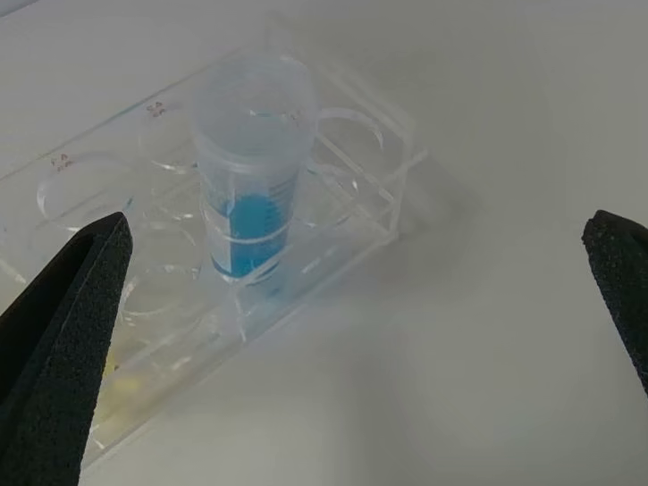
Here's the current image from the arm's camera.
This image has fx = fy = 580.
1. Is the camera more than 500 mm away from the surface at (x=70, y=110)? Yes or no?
No.
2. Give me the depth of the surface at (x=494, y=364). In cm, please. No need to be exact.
Roughly 24 cm from the viewpoint.
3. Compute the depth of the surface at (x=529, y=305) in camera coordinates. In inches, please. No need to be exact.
That's 10 in.
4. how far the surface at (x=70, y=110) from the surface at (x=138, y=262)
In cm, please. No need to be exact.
Estimated: 11 cm.
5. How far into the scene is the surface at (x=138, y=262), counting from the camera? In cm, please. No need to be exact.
It's roughly 26 cm from the lens.
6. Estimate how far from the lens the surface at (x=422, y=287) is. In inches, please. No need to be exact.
Roughly 10 in.
